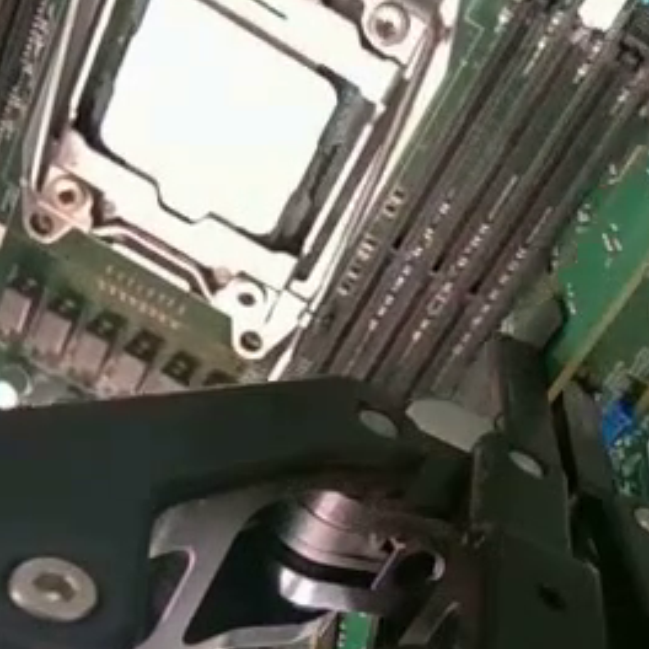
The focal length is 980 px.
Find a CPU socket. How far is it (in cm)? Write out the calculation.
Location: (244, 79)
Endpoints: (54, 52), (392, 174)
Size in pixels = sqrt((392 - 54)^2 + (174 - 52)^2) = 359 px
Physical size ≈ 7.7 cm
Depth = focal length * physical size / size in pixels = 980 * 7.7 / 359 = 21.0 cm
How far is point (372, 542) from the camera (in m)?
0.12
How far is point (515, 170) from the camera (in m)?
0.21
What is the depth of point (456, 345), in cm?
23.5
